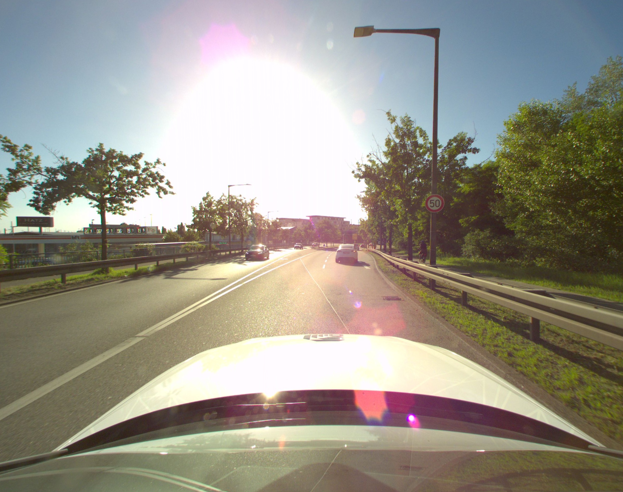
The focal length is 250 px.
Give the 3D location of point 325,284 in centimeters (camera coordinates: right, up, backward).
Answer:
(57, -148, -970)

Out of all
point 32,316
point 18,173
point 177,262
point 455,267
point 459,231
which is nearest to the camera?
point 32,316

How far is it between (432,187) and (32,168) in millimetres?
16440

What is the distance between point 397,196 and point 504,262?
8011 mm

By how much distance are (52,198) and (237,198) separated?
28.4 meters

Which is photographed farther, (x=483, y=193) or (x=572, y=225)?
(x=483, y=193)

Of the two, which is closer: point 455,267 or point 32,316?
point 32,316

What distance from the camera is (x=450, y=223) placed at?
25.8m

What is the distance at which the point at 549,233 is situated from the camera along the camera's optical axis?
10.6 meters

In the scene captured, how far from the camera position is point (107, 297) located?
293 inches

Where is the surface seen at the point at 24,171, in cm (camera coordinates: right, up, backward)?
(-1085, 279, -960)

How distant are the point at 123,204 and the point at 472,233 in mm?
23680

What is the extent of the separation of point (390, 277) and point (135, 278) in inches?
441

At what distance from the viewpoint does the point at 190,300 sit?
6.85 metres

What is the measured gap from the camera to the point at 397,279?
960cm

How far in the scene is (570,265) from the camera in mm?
9996

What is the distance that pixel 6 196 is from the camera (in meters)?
9.84

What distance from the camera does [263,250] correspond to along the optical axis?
82.2 feet

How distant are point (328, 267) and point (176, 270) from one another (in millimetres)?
9404

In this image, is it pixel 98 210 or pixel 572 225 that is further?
pixel 98 210

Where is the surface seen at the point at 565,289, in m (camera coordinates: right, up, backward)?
(7.32, -1.23, -6.85)

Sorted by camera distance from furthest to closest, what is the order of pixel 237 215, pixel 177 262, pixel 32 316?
1. pixel 237 215
2. pixel 177 262
3. pixel 32 316

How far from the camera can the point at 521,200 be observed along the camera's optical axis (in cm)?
1118
